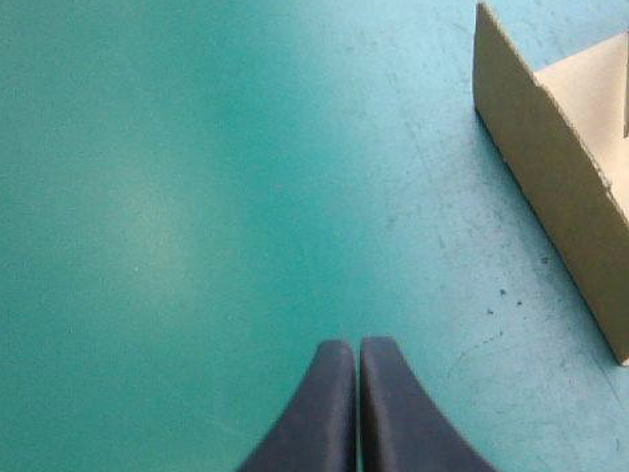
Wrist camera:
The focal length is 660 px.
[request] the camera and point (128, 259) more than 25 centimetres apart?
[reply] Yes.
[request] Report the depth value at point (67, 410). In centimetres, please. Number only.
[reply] 41.4
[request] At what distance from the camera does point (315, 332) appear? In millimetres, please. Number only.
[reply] 390
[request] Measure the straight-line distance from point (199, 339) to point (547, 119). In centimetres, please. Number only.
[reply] 23.8
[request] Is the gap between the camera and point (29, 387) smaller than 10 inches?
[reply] No.
